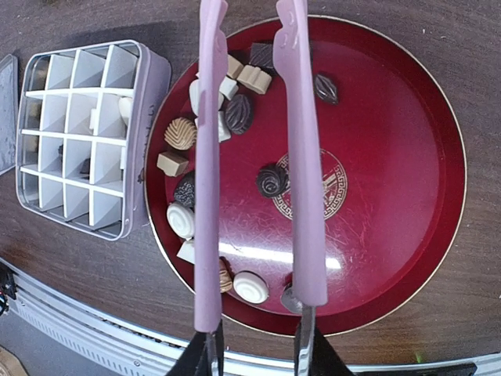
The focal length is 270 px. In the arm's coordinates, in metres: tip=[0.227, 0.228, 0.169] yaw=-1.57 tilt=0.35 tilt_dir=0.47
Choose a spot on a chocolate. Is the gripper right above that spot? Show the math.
Chocolate: pixel (272, 180)
Spot straight below the gripper: (284, 226)
Error right in the image ≈ -0.010 m
Error up in the image ≈ 0.045 m
Image right, in the arm's axes = (cos(yaw), sin(yaw)) = (cos(-1.57), sin(-1.57)) = (0.001, -1.000)
Image up, in the arm's axes = (-sin(yaw), cos(yaw)) = (1.000, 0.001)
Move = error right × image right + error up × image up = -0.010 × (0.001, -1.000) + 0.045 × (1.000, 0.001) = (0.045, 0.010) m
Goal = tip + move = (0.227, 0.228) + (0.045, 0.010) = (0.272, 0.238) m
Length of the move = √(0.045² + 0.010²) = 0.046 m
Lined up (within 0.02 m)? 0.046 ≥ 0.02, so no
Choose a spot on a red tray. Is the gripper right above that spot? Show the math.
Red tray: pixel (394, 164)
Spot straight below the gripper: (284, 226)
Error right in the image ≈ 0.104 m
Error up in the image ≈ 0.059 m
Image right, in the arm's axes = (cos(yaw), sin(yaw)) = (cos(-1.57), sin(-1.57)) = (0.001, -1.000)
Image up, in the arm's axes = (-sin(yaw), cos(yaw)) = (1.000, 0.001)
Move = error right × image right + error up × image up = 0.104 × (0.001, -1.000) + 0.059 × (1.000, 0.001) = (0.059, -0.104) m
Goal = tip + move = (0.227, 0.228) + (0.059, -0.104) = (0.286, 0.124) m
Length of the move = √(0.059² + (-0.104)²) = 0.120 m
Lined up (within 0.02 m)? 0.120 ≥ 0.02, so no
